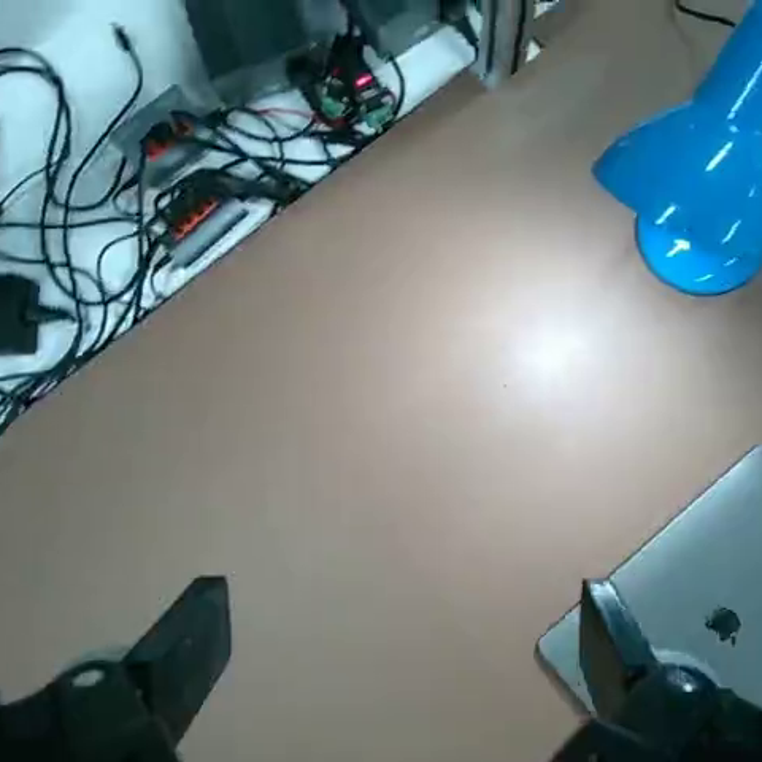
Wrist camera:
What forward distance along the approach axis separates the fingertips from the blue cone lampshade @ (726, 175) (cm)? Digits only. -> 19.4
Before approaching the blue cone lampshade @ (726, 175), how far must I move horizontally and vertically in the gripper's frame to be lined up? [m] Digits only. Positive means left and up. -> [-0.158, 0.142]
